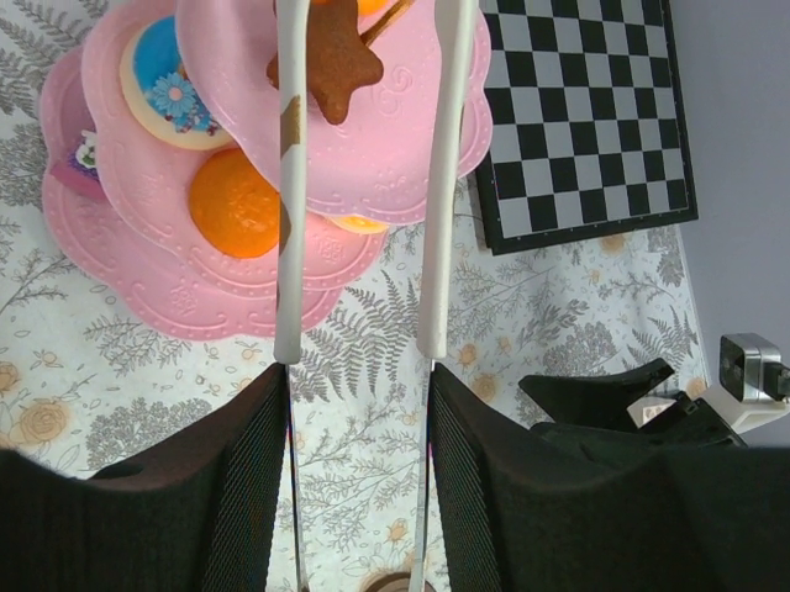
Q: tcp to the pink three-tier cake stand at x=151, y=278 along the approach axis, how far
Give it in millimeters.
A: About 176 mm
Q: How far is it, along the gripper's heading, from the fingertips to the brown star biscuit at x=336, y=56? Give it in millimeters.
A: About 134 mm
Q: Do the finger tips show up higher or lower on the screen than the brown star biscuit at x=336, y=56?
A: Lower
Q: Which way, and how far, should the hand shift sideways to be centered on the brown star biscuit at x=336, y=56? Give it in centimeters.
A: Left: 1.1 cm
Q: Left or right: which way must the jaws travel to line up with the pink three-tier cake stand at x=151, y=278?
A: Left
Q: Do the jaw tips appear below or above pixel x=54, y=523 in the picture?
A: Above
